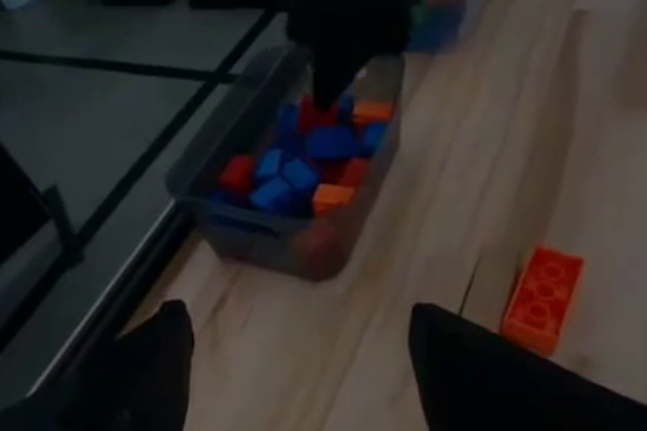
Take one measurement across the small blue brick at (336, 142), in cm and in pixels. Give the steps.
Real span ≈ 4.1 cm
Edge pixels: (307, 142), (357, 142)
Apparent span = 357 − 307 = 50 px
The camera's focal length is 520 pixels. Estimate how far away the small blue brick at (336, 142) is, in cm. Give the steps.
Depth = focal length × real span / apparent span = 520 × 4.1 / 50 = 42.6 cm
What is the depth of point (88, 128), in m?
2.118
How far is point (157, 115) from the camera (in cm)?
205.5
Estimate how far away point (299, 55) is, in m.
0.501
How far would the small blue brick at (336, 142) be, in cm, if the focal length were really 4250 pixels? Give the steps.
Depth = focal length × real span / apparent span = 4250 × 4.1 / 50 = 348.5 cm
